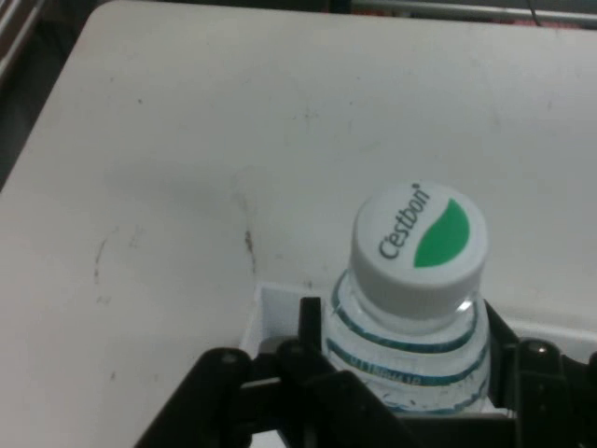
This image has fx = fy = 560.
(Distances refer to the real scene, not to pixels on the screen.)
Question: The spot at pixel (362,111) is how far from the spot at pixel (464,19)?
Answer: The estimated distance from the spot at pixel (362,111) to the spot at pixel (464,19) is 0.203 meters.

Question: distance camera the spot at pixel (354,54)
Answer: The distance between the camera and the spot at pixel (354,54) comes out to 0.550 meters.

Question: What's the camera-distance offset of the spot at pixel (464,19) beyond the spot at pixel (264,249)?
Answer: The front-to-back separation from the spot at pixel (264,249) back to the spot at pixel (464,19) is 0.180 meters.

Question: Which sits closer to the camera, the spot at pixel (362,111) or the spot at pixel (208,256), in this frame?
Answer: Between the spot at pixel (362,111) and the spot at pixel (208,256), the one closer to the camera is the spot at pixel (208,256).

